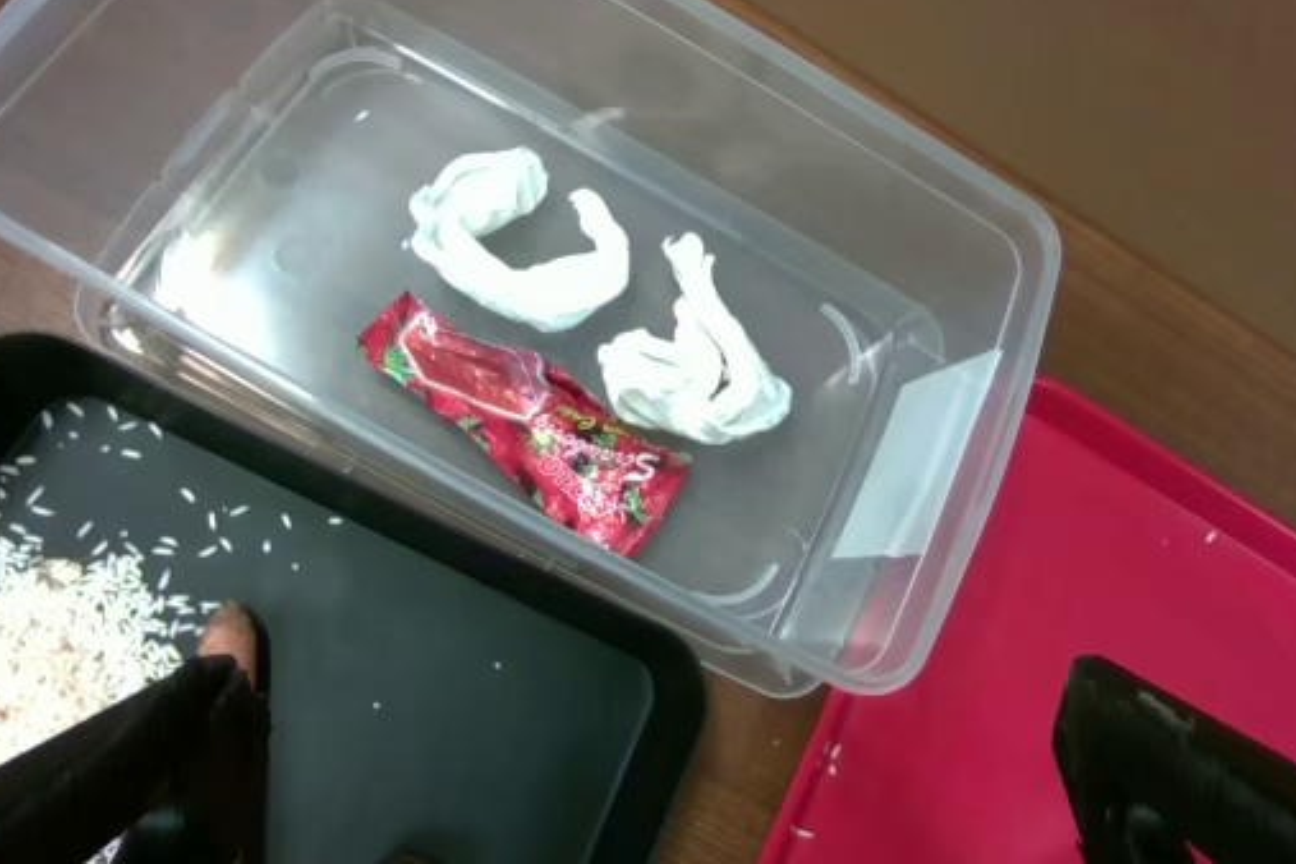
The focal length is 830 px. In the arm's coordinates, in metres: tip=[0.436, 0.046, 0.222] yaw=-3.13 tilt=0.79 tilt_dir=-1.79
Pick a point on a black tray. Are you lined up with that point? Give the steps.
Black tray: pixel (492, 706)
Spot straight below the gripper: (517, 679)
Gap right in the image: about -0.008 m
Gap up in the image: about -0.010 m
Image right, in the arm's axes = (cos(yaw), sin(yaw)) = (cos(-3.13), sin(-3.13)) = (-1.000, -0.012)
Image up, in the arm's axes = (-sin(yaw), cos(yaw)) = (0.012, -1.000)
Move = gap right * image right + gap up * image up = -0.008 * (-1.000, -0.012) + (-0.010) * (0.012, -1.000) = (0.008, 0.010) m
New position = tip + move = (0.436, 0.046) + (0.008, 0.010) = (0.444, 0.056) m
Distance to move = sqrt(0.008^2 + 0.010^2) = 0.013 m
Lined up (within 0.02 m)? 0.013 < 0.02, so yes
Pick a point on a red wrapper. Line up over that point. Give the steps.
Red wrapper: pixel (589, 469)
Spot straight below the gripper: (517, 679)
Gap right in the image: about 0.022 m
Gap up in the image: about 0.079 m
Image right, in the arm's axes = (cos(yaw), sin(yaw)) = (cos(-3.13), sin(-3.13)) = (-1.000, -0.012)
Image up, in the arm's axes = (-sin(yaw), cos(yaw)) = (0.012, -1.000)
Move = gap right * image right + gap up * image up = 0.022 * (-1.000, -0.012) + 0.079 * (0.012, -1.000) = (-0.021, -0.079) m
New position = tip + move = (0.436, 0.046) + (-0.021, -0.079) = (0.415, -0.033) m
Distance to move = sqrt((-0.021)^2 + (-0.079)^2) = 0.082 m
Lined up before the move (within 0.02 m)? 0.082 >= 0.02, so no
